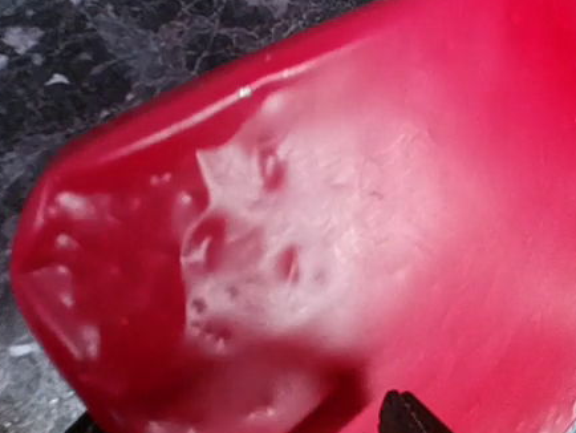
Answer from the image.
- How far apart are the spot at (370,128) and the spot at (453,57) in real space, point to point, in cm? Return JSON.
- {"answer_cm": 2.8}
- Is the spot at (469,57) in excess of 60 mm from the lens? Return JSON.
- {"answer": true}
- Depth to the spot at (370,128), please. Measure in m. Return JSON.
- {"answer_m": 0.083}
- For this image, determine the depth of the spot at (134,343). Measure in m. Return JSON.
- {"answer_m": 0.070}
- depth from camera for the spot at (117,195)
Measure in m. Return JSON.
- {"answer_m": 0.064}
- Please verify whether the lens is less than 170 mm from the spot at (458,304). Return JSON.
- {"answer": true}
